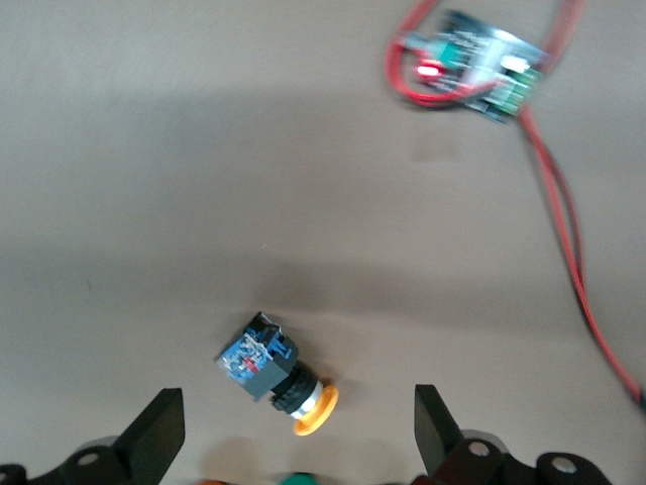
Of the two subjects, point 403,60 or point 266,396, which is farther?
point 266,396

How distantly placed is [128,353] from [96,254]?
0.262 feet

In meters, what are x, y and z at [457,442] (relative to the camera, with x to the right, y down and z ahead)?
(0.038, 0.056, 0.112)

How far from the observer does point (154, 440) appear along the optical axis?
125 millimetres

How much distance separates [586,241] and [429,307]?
9.3cm

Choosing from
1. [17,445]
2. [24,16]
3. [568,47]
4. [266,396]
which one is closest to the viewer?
[568,47]

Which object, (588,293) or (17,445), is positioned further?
(17,445)

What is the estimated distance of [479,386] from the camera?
0.838 feet

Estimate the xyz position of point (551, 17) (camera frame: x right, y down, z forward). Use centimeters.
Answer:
(10.3, -10.5, 17.8)

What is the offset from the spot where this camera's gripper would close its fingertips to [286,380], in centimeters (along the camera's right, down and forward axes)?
(-1.5, 2.3, 8.6)

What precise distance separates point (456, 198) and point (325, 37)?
0.108m

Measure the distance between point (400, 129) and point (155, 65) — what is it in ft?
0.451

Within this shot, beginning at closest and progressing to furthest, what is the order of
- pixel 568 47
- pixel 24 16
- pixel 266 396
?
pixel 568 47 < pixel 24 16 < pixel 266 396

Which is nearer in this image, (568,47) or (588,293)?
(568,47)

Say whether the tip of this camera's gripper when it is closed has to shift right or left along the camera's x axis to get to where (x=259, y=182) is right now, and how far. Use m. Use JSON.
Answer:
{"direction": "left", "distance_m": 0.028}

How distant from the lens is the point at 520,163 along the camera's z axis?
0.202 metres

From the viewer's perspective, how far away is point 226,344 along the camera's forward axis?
0.900 ft

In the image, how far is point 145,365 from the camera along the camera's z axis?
11.51 inches

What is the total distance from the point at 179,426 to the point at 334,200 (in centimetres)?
13.7

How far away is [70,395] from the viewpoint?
0.316 meters

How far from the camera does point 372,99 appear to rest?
202 millimetres

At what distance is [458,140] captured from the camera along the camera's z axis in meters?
0.203

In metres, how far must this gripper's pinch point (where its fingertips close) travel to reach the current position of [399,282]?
0.100

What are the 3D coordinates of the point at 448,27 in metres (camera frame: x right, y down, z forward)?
(0.057, -0.102, 0.180)

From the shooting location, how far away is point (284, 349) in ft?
0.827

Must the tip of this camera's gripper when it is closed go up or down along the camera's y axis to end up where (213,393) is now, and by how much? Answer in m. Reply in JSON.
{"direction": "down", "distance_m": 0.048}

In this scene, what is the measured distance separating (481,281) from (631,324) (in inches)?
3.52
